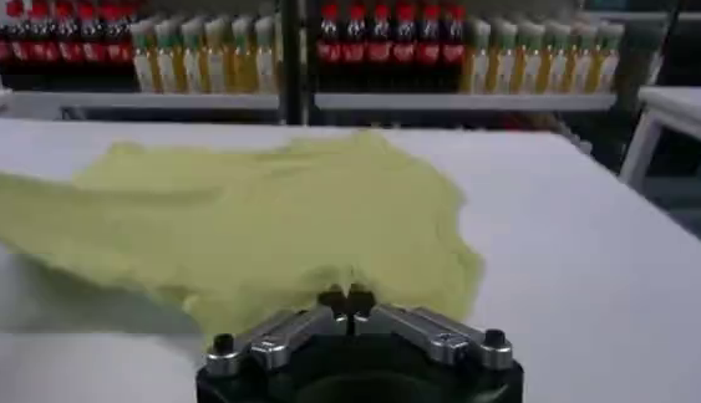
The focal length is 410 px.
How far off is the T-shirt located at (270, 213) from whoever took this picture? Roughly 468 mm from the viewpoint.
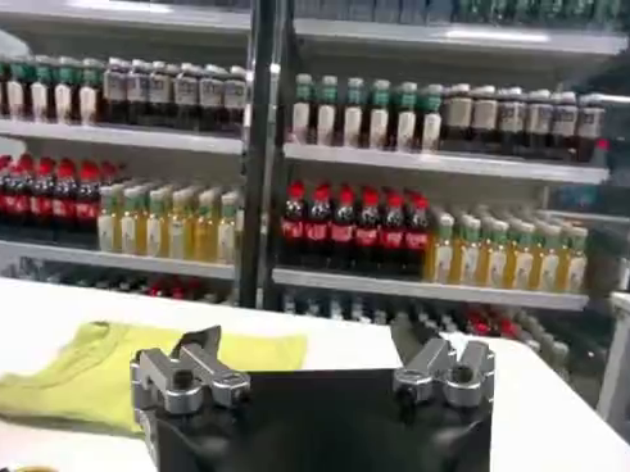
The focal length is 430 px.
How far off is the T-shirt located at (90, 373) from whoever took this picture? Roughly 453 mm from the viewpoint.
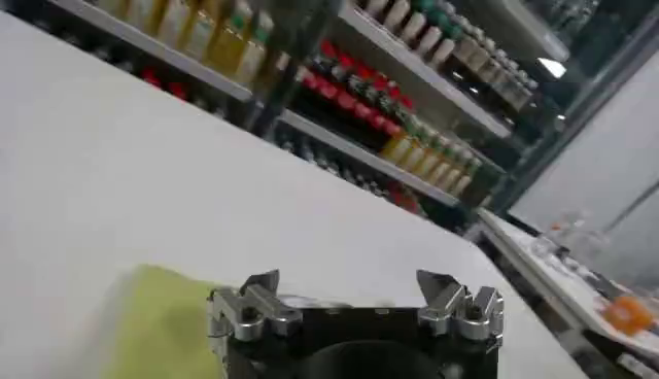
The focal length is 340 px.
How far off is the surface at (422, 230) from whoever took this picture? Roughly 706 mm from the viewpoint.
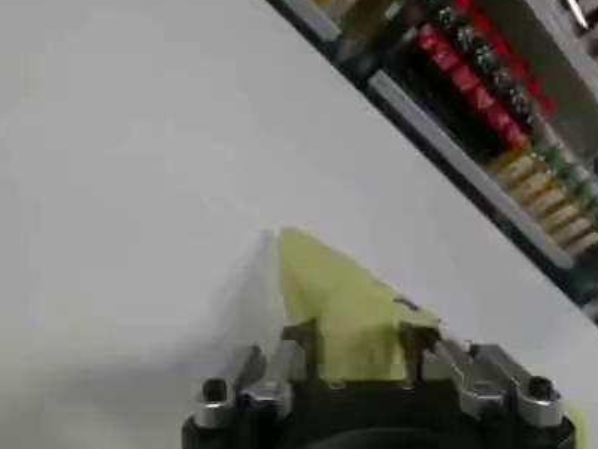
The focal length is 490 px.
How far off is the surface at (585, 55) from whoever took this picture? Roughly 1061 mm from the viewpoint.
